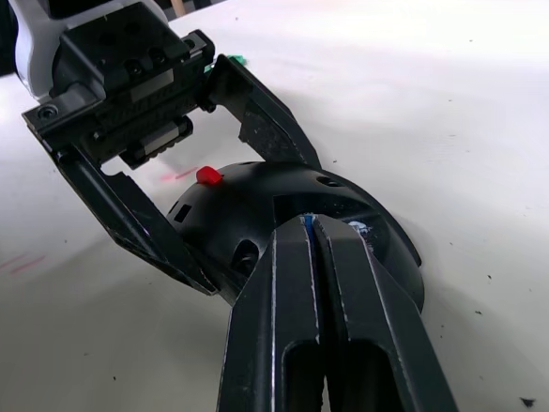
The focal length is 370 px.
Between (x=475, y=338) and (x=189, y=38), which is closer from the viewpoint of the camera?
(x=475, y=338)

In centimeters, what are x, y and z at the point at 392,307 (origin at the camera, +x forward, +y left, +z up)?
(6.3, -2.0, -1.7)

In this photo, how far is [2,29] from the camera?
0.147m

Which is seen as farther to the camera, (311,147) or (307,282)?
(311,147)

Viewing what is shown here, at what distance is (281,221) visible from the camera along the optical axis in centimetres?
11.5

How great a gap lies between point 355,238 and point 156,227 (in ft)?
0.232

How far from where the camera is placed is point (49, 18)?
0.123m

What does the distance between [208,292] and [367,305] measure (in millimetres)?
72

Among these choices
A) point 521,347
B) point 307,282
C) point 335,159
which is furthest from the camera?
point 335,159

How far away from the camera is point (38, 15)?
0.424ft

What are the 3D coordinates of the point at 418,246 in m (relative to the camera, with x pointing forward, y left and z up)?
(0.136, -0.053, -0.015)

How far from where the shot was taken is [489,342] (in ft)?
0.345

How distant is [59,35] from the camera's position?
5.42 inches

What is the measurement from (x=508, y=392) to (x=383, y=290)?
2.35 inches

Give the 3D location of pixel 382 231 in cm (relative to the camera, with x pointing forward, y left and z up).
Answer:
(11.7, -3.4, -0.8)

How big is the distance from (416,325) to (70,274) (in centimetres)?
15.7

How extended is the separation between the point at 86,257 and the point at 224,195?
0.283ft

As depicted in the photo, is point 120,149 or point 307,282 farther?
point 120,149

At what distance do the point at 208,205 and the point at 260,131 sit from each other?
0.151ft

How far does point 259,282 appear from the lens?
66mm

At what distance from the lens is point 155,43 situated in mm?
143

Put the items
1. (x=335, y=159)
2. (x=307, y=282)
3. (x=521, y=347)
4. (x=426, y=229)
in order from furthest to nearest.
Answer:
(x=335, y=159) → (x=426, y=229) → (x=521, y=347) → (x=307, y=282)

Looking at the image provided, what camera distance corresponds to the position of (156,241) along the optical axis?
119 mm
